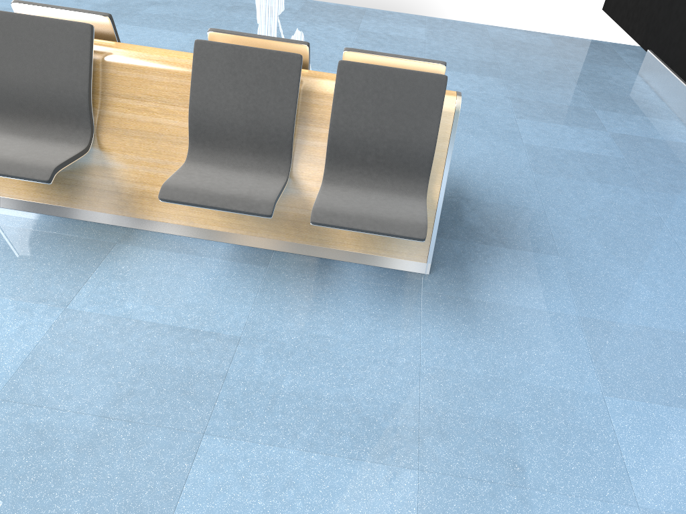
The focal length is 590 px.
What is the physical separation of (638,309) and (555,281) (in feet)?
1.31

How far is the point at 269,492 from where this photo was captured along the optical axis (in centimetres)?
187

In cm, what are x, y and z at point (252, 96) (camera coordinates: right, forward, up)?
(-41, 269, 73)

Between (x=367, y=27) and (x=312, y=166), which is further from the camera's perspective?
(x=367, y=27)

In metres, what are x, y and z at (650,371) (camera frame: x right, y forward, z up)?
(1.31, 2.52, -0.48)

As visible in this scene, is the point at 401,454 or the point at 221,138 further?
the point at 221,138

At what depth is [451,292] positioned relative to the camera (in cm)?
282

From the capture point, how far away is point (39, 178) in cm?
253

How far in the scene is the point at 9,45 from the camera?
2.72m

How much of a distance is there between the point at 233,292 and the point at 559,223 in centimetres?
196

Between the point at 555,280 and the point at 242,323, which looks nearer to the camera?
the point at 242,323

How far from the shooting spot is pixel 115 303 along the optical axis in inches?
98.8

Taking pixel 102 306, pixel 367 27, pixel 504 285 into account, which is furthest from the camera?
pixel 367 27

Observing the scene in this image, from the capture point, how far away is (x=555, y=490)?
199 cm

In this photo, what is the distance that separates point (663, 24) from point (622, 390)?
5.84 meters

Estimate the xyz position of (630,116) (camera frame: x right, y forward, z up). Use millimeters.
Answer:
(2470, 5100, 1205)

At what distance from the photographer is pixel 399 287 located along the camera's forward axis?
2808 mm

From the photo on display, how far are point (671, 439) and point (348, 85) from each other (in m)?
1.94

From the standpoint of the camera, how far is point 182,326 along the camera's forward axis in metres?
2.44

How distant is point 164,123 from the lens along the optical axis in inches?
111

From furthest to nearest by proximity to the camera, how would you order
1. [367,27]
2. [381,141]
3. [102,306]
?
[367,27] > [381,141] > [102,306]

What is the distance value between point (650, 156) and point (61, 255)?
13.2 ft

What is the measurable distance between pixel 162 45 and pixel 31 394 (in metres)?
4.06
